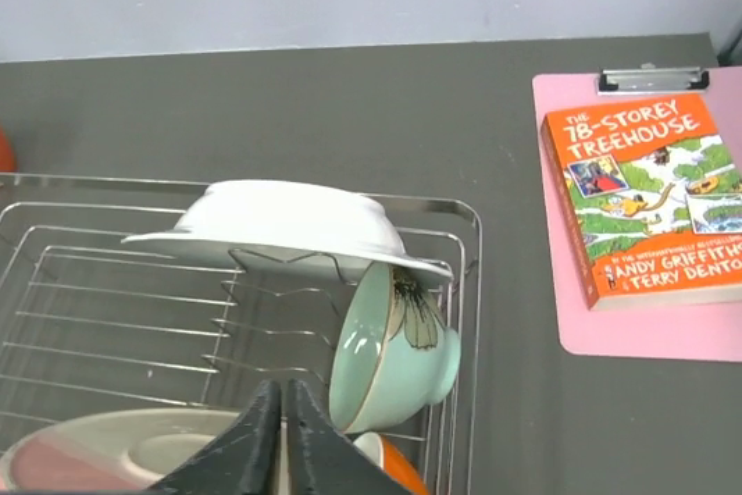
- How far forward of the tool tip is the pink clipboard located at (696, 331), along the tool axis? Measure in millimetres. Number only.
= 179
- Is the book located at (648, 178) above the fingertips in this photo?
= yes
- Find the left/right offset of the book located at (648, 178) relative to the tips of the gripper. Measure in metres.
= 0.301 to the right
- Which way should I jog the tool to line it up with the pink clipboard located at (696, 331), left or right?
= right
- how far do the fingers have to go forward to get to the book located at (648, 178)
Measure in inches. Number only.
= 11.8
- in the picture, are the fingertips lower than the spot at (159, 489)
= no
